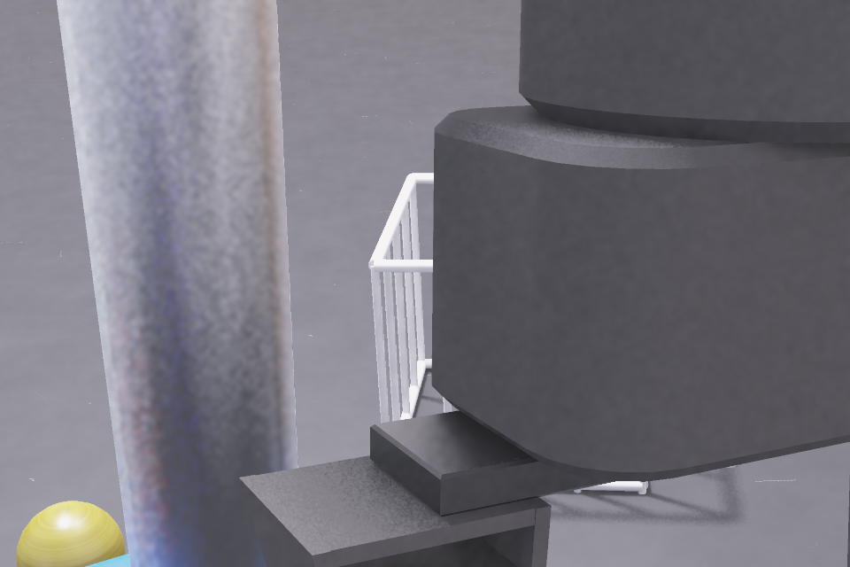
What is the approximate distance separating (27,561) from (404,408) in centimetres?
33.0

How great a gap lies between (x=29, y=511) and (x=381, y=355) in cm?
28.1

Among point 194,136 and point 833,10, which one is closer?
point 833,10

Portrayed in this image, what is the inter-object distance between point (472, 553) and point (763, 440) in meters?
0.044

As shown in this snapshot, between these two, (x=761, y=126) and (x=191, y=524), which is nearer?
(x=761, y=126)

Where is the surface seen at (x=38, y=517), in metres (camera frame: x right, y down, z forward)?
(-0.241, 0.146, 0.805)

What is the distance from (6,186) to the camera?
166.2 centimetres

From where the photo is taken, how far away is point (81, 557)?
2.587 ft

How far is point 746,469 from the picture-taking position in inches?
36.90

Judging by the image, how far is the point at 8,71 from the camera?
229.9 cm

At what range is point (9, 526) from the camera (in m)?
0.913

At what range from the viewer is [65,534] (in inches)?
31.12

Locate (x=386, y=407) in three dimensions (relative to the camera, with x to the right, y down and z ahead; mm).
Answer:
(-27, 87, 913)

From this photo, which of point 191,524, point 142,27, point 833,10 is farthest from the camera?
point 191,524

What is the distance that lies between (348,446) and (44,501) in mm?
228

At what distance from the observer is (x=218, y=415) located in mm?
424

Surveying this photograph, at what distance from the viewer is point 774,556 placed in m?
0.837

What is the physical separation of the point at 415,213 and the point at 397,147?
0.698 meters

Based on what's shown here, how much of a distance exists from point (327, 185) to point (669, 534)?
842mm

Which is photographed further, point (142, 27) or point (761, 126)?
point (142, 27)

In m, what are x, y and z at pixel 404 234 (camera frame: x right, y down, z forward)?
(-0.016, -0.039, 1.013)

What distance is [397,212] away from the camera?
962 millimetres

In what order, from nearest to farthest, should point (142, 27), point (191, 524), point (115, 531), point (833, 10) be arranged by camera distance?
point (833, 10) → point (142, 27) → point (191, 524) → point (115, 531)
